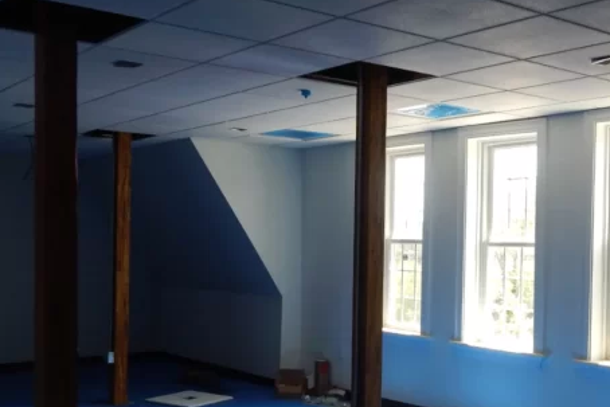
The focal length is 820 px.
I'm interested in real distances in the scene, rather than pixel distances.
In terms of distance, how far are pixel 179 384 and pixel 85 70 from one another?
516 cm

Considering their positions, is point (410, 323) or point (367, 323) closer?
point (367, 323)

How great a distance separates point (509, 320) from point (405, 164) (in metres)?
2.05

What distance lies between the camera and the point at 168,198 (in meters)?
9.76

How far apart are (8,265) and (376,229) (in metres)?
6.75

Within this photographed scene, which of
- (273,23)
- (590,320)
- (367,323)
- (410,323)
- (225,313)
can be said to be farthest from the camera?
(225,313)

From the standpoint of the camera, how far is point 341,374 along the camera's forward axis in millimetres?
8923

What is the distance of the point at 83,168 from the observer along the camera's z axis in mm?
10974

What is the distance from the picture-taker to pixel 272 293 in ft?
31.2

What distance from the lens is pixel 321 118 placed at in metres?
7.10

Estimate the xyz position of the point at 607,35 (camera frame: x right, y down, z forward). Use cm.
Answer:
(153, -84, 416)

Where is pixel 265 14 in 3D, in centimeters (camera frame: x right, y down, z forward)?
(-19, -90, 395)

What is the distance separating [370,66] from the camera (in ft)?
17.2

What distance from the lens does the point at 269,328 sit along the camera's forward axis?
9583 mm

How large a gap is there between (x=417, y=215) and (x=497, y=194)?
3.52ft

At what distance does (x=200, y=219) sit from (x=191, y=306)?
1809 millimetres

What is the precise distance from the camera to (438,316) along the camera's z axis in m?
7.82

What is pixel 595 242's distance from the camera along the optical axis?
645 centimetres

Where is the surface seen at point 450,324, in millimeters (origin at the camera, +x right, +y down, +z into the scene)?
(1387, 1152, 7680)

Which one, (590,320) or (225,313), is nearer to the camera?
(590,320)

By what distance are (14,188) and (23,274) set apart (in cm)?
112

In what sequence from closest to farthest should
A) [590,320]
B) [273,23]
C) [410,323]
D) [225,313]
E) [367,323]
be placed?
1. [273,23]
2. [367,323]
3. [590,320]
4. [410,323]
5. [225,313]

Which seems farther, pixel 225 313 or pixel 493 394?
pixel 225 313
